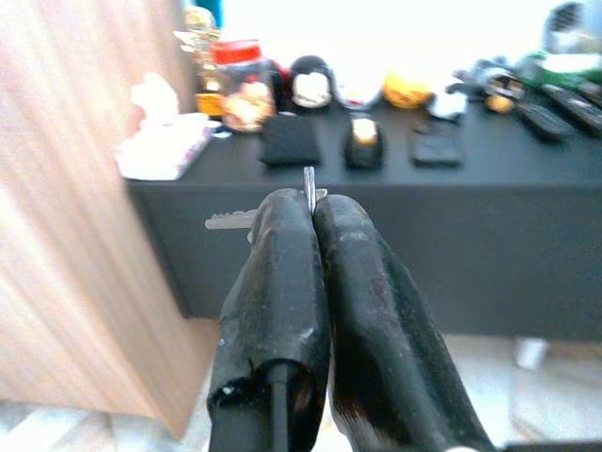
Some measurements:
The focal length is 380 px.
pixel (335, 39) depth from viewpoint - 856 millimetres
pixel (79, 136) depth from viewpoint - 554 millimetres
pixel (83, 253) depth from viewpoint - 567 millimetres
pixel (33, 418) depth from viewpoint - 932 millimetres
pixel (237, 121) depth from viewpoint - 773 millimetres
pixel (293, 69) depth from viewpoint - 840 millimetres
